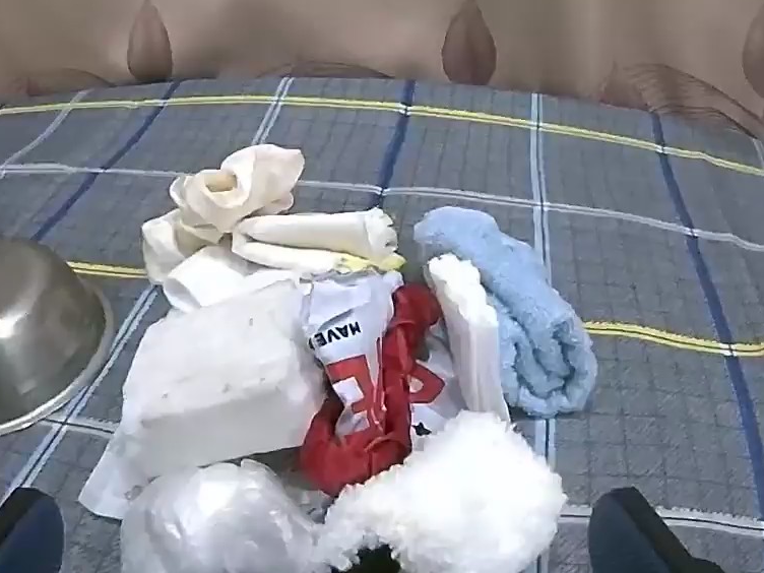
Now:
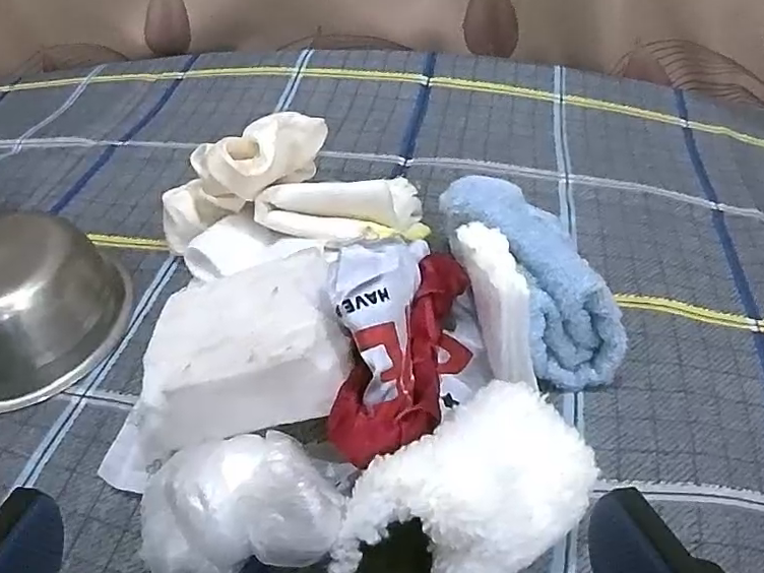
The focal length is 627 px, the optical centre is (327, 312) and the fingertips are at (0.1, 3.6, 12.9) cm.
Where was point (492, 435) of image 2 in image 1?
[460, 464]
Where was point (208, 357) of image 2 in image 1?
[185, 386]
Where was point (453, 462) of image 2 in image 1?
[421, 491]
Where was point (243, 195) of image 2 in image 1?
[221, 227]
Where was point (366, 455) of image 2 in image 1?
[337, 484]
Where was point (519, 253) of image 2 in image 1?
[491, 284]
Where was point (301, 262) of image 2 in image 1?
[276, 294]
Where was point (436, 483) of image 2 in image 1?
[404, 511]
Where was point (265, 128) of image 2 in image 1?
[243, 160]
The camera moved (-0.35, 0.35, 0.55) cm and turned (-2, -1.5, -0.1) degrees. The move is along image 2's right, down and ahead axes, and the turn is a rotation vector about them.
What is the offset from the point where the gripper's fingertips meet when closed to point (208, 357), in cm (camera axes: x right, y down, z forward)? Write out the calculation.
Same point in image 1: (185, 386)
Lens distortion: small
Corrected for the turn = (185, 386) rotated by (2, 1.5, 0.1) degrees = (203, 363)
Disparity in y = 363 - 357 = 6 px, too small to triangulate
Estimated depth ≈ 20.7 cm
Right of the camera = (x - centre x) · depth / focal length = (208 - 327) · 20.7 / 627 = -3.9 cm
Down from the camera = (y - centre y) · depth / focal length = (357 - 312) · 20.7 / 627 = 1.5 cm
From the fingertips = (right, down, depth) - fingertips = (-3.9, 1.5, 20.7) - (0.1, 3.6, 12.9) = (-4.0, -2.1, 7.8) cm
Is that point where the fingertips would close? no
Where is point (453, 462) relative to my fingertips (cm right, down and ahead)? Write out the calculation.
Same point in image 1: (421, 491)
Lens distortion: too large to triangulate
Estimated depth ≈ 16.2 cm
Right of the camera ≈ 3.4 cm
Down from the camera ≈ 4.0 cm
From the fingertips = (right, down, depth) - fingertips = (3.4, 4.0, 16.2) - (0.1, 3.6, 12.9) = (3.3, 0.4, 3.3) cm
Is that point where the fingertips would close? no
